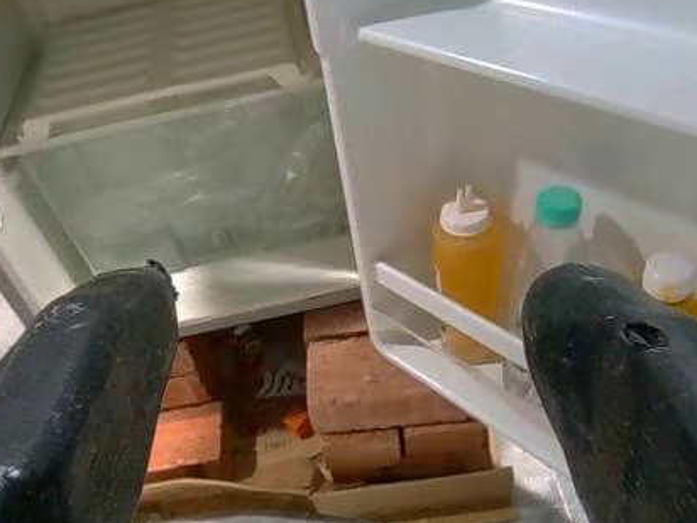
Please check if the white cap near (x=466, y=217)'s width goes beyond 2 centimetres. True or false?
true
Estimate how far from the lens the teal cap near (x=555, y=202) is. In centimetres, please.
approx. 47.3 centimetres
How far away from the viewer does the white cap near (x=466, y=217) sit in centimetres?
approx. 54.2 centimetres
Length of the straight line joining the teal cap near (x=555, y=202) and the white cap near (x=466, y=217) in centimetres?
approx. 8.4 centimetres
